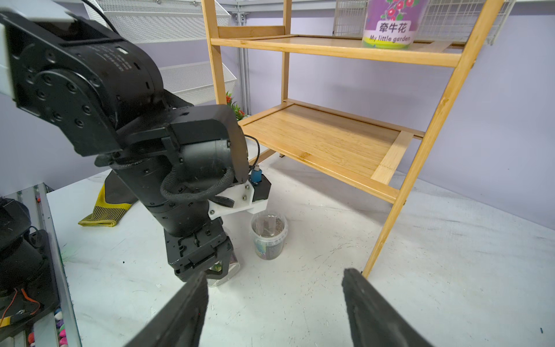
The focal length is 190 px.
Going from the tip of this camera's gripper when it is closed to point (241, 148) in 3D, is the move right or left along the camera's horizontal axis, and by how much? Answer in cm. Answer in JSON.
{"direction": "left", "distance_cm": 3.2}

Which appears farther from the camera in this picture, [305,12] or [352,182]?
[305,12]

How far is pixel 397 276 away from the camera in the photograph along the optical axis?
13.41 inches

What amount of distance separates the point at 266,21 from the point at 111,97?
0.75 meters

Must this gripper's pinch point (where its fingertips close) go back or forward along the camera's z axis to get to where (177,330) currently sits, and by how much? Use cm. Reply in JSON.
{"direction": "back", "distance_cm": 2.7}

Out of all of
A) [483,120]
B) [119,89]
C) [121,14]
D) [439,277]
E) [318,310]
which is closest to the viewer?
[119,89]

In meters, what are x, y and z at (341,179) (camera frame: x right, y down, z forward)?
(0.092, 0.013, 0.265)

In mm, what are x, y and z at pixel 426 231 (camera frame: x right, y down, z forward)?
(325, 124, 414)

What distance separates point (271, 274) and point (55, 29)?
1.201 feet

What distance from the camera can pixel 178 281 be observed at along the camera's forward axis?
1.089ft

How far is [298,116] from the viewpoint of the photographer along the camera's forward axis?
1.487ft

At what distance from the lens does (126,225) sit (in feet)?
1.40

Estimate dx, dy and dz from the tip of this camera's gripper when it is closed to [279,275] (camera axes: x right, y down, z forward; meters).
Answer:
(0.009, 0.122, 0.245)

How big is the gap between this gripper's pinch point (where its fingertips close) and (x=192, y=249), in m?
0.16

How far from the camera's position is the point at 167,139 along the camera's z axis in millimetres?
152

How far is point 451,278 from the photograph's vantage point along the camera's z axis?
0.34 metres

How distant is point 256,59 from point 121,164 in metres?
0.79

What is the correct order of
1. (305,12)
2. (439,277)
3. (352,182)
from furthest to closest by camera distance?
(305,12) → (439,277) → (352,182)

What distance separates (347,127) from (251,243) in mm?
297

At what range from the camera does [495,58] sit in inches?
15.65

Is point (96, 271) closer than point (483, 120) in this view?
Yes

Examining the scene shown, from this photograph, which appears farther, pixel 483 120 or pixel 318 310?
pixel 483 120

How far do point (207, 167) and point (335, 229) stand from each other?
338 millimetres

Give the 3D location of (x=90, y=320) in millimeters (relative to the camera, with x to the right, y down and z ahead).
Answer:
(-273, 209, 288)

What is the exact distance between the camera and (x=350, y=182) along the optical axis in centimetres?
25.8

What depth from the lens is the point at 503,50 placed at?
1.271 ft

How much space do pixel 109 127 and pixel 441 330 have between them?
456 mm
